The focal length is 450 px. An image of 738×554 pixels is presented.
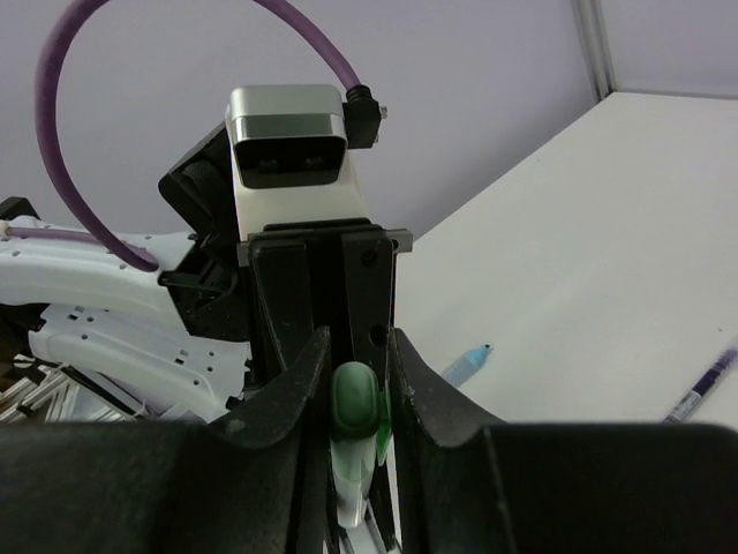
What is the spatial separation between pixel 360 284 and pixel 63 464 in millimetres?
154

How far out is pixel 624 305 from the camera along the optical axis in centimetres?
48.1

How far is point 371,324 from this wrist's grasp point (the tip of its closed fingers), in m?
0.04

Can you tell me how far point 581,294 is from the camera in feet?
1.70

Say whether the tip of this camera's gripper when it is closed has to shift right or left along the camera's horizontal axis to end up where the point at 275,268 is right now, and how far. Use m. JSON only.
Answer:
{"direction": "left", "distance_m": 0.034}

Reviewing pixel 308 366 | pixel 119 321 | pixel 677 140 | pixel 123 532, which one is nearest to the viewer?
pixel 123 532

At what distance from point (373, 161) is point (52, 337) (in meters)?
0.51

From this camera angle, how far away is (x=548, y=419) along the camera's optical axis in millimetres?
434

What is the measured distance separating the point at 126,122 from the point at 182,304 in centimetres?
41.1

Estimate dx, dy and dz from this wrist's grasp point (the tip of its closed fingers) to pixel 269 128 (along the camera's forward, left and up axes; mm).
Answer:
(7, 32, 73)

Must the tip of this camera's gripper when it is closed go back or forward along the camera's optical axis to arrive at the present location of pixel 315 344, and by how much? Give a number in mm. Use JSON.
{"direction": "back", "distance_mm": 19}

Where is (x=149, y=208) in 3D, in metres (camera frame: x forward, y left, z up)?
(0.654, 0.317, 0.102)

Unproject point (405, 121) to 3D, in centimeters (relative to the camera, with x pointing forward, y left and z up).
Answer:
(73.6, -6.3, 25.6)

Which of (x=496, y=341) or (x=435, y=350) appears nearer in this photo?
(x=496, y=341)

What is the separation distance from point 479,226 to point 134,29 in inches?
21.54

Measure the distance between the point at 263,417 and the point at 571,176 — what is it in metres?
0.71

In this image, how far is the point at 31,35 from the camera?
1.762ft

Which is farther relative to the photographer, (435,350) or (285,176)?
(435,350)

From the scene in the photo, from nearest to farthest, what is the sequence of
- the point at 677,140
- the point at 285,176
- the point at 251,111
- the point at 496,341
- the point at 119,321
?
the point at 251,111 < the point at 285,176 < the point at 119,321 < the point at 496,341 < the point at 677,140

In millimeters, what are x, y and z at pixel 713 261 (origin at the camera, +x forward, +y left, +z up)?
(466, -362, 18)

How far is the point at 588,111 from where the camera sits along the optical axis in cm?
79.2

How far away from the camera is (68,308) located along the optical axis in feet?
1.36

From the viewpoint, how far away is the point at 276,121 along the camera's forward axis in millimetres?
157

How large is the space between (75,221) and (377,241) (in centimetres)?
60.8

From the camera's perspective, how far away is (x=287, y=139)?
157 millimetres

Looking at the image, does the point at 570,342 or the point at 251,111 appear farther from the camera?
the point at 570,342

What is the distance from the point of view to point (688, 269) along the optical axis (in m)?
0.47
